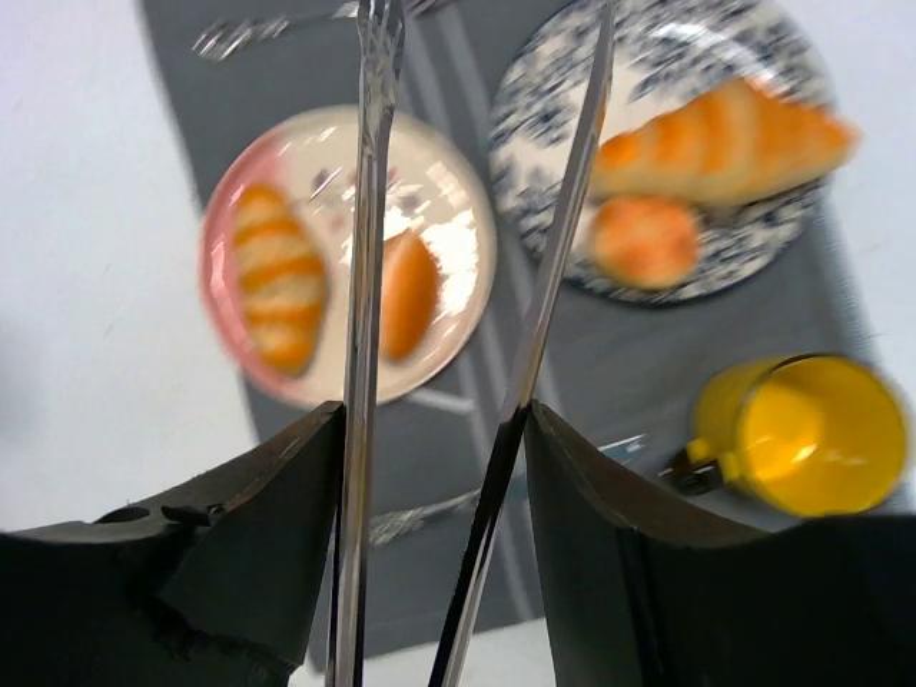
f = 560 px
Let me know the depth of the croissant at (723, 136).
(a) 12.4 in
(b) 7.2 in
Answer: a
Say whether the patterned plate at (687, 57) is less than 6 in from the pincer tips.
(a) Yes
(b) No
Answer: b
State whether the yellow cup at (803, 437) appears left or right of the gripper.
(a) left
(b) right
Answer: b
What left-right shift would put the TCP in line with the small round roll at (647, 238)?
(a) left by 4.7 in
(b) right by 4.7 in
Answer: b
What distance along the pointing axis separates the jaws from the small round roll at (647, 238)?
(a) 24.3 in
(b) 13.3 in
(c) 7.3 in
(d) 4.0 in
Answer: c
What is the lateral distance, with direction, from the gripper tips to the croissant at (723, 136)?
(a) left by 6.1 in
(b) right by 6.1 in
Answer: b
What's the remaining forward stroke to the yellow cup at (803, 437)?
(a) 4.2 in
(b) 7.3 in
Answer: a
